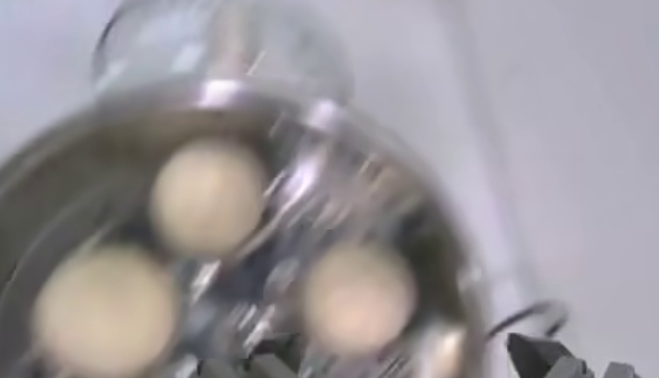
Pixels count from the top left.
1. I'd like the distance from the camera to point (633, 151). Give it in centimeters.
approximately 45.4 centimeters
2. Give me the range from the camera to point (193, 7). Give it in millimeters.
approximately 680 millimeters
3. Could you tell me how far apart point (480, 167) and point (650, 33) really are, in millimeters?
approximately 255 millimeters
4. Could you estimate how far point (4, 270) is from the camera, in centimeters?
approximately 33.2 centimeters
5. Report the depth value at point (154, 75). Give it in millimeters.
approximately 623 millimeters
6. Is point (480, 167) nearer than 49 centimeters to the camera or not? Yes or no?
no
